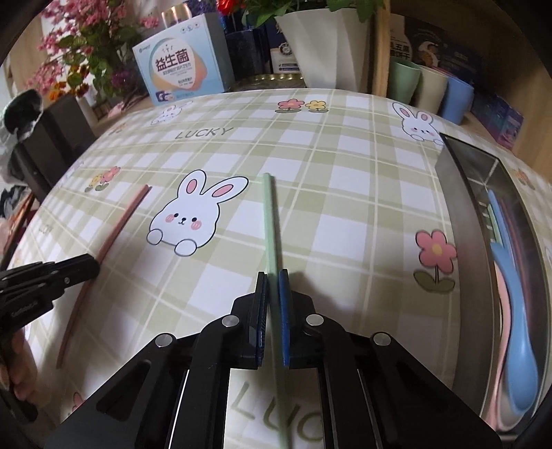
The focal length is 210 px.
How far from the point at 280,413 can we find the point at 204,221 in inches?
5.74

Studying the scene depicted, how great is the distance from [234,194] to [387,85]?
0.339m

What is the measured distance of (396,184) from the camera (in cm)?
16.7

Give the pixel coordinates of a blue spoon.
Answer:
(518, 345)

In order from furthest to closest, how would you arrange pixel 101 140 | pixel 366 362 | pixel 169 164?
1. pixel 101 140
2. pixel 169 164
3. pixel 366 362

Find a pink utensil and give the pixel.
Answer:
(504, 311)

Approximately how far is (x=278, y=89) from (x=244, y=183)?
10.50 inches

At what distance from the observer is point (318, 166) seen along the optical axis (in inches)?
7.46

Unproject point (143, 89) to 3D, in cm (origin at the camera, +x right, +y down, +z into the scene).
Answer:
(-57.3, -61.8, 66.3)

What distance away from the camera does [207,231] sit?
16.0 centimetres

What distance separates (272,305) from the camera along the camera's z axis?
0.388 ft

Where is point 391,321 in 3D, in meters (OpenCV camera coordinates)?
(0.071, 0.055, 0.104)

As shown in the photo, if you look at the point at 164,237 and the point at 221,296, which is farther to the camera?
the point at 164,237

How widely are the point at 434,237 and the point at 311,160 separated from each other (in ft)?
0.436

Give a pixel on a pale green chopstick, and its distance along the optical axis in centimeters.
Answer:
(270, 221), 15.6 centimeters

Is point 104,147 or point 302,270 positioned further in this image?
point 104,147

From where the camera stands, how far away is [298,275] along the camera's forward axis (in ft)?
0.428

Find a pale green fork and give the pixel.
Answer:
(494, 224)

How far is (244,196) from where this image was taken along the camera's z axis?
0.580 ft

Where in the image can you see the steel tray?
(462, 221)

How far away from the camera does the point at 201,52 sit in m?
0.356

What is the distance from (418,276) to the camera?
0.117 meters
